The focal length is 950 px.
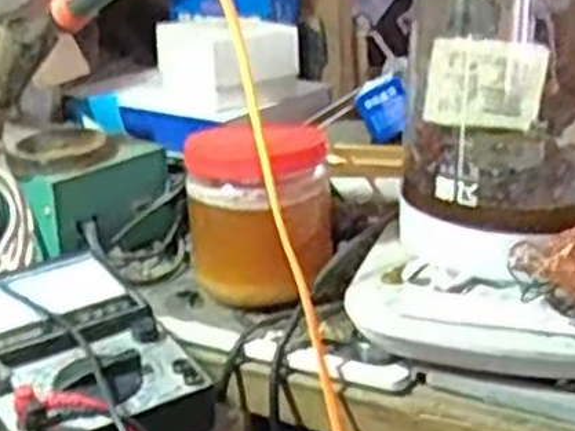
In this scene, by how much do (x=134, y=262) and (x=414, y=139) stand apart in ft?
0.742

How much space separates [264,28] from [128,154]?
7.26 inches

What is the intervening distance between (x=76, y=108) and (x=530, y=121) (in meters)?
0.391

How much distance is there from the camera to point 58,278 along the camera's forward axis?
0.574m

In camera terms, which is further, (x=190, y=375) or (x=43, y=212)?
(x=43, y=212)

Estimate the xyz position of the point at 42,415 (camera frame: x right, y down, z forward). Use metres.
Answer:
(-0.117, 0.095, 0.451)

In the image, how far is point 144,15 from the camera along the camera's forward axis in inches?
42.75

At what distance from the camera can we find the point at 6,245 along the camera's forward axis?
2.213 feet

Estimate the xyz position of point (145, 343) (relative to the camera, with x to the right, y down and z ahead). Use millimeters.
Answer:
(-80, 72, 531)

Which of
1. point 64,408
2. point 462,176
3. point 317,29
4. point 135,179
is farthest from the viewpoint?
point 317,29

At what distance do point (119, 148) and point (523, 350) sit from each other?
348 millimetres

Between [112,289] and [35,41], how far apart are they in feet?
0.650

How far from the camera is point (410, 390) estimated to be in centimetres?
53.6

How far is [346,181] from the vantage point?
2.350 feet

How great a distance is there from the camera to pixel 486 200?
56.3 cm

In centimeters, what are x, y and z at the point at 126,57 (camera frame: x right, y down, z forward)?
(-19.2, -18.8, 112.2)

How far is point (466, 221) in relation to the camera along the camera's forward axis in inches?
22.35

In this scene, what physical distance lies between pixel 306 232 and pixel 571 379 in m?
0.193

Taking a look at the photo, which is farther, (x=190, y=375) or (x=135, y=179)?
(x=135, y=179)

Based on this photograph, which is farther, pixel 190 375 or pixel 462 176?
pixel 462 176

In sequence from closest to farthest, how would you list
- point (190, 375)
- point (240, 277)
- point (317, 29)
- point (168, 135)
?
point (190, 375) → point (240, 277) → point (168, 135) → point (317, 29)

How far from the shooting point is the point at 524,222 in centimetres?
56.2

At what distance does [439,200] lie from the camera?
57.6 cm
